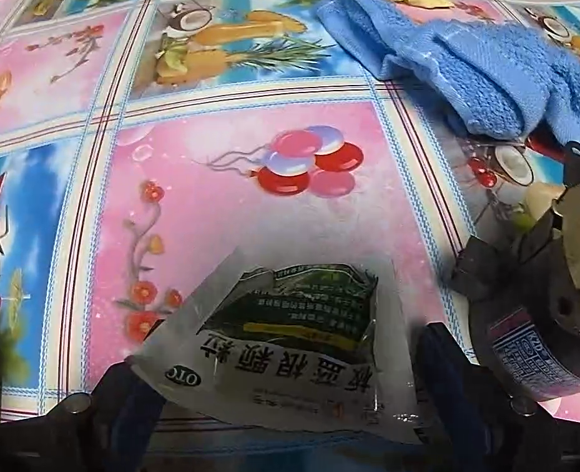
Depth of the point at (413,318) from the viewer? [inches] ~4.9 inches
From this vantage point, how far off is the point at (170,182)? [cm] ~15.6 centimetres
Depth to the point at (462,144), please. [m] ~0.166 metres
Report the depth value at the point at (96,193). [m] ~0.154 metres
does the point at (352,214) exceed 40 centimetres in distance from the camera no
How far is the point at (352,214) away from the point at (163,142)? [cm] ~9.2 centimetres
